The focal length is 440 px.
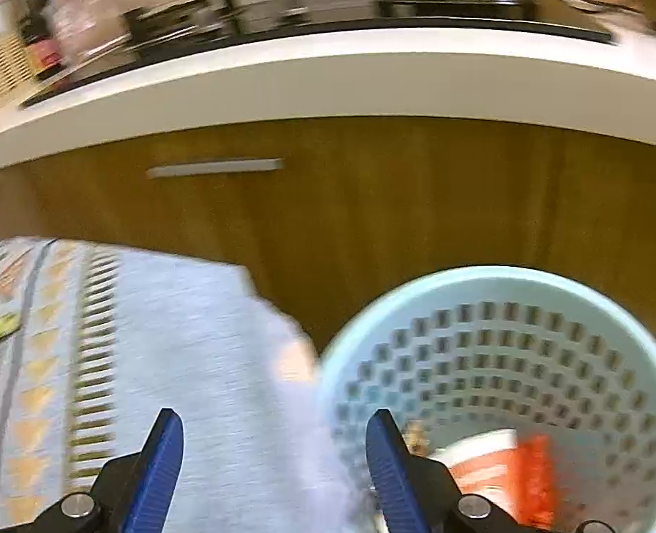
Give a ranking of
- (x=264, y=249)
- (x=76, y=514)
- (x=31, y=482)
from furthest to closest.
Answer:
(x=264, y=249), (x=31, y=482), (x=76, y=514)

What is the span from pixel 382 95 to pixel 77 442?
30.3cm

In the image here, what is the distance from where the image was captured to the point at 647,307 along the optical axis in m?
0.351

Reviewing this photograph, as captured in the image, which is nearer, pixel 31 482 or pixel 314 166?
pixel 31 482

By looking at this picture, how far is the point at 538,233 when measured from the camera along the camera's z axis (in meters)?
0.350

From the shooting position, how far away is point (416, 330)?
35.4cm

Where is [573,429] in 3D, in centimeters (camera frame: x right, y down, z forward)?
(23.7, 14.5, 34.9)

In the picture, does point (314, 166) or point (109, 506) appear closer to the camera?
point (109, 506)

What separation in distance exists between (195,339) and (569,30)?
1.244 feet

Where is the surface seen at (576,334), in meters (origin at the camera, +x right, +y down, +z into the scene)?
(0.209, 0.050, 0.322)

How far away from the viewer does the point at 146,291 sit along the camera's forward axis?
0.962 feet

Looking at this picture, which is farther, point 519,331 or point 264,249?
point 264,249

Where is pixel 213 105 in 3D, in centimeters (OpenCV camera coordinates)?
(-9.1, -13.6, 34.2)

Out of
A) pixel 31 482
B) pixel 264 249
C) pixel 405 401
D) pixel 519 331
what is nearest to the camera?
pixel 31 482

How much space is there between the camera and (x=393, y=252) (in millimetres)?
416

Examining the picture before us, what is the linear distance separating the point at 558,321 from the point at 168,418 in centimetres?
32.6

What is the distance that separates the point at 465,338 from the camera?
37.4 centimetres

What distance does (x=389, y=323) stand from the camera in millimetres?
333

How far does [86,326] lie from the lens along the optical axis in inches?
10.85

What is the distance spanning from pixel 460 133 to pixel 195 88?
21.2 cm

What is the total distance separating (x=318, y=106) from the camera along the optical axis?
320 millimetres

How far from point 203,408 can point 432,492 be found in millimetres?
167

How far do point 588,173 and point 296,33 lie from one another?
10.80 inches
